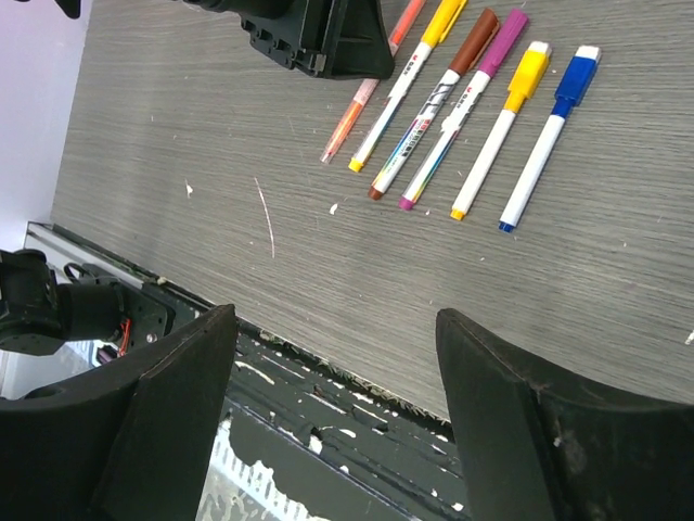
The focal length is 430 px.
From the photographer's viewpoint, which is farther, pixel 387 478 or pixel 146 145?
pixel 146 145

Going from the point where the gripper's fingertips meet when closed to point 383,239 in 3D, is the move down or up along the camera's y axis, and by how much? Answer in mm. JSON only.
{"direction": "up", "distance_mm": 37}

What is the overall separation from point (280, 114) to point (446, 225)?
188 millimetres

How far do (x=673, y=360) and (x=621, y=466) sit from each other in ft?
0.669

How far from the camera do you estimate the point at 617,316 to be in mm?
226

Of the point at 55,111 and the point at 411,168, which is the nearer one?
the point at 411,168

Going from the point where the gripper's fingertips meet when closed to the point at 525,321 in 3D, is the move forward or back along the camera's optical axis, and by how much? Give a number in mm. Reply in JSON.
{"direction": "forward", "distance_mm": 102}

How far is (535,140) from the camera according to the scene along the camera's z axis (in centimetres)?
25.6

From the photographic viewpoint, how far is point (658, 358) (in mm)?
215

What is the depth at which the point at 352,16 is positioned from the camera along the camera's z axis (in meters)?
0.263

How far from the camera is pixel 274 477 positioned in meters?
0.348

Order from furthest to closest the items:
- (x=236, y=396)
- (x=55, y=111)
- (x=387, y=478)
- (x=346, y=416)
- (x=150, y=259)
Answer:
1. (x=55, y=111)
2. (x=150, y=259)
3. (x=236, y=396)
4. (x=346, y=416)
5. (x=387, y=478)

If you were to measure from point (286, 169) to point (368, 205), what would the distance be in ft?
0.299

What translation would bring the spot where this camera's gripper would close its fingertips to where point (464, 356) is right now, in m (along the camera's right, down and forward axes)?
(0.036, 0.007, -0.033)

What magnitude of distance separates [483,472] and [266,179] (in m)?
0.322

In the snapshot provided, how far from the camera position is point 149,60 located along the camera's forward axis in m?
0.506

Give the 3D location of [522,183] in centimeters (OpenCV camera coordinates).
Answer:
(10.7, -4.8, 25.0)

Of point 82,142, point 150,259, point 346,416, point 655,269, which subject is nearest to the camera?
point 655,269

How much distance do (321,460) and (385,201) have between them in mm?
203

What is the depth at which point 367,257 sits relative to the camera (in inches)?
12.45

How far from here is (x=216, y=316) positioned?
0.130 m

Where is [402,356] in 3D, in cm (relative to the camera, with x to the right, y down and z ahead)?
(4.3, 6.3, 29.5)

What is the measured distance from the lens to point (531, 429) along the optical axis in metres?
0.076

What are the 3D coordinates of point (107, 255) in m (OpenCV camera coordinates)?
(-0.298, -0.012, 0.541)

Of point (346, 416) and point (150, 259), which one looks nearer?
point (346, 416)

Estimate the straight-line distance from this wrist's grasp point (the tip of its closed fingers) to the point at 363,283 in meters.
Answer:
0.168

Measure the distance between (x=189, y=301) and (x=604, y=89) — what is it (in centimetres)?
38.5
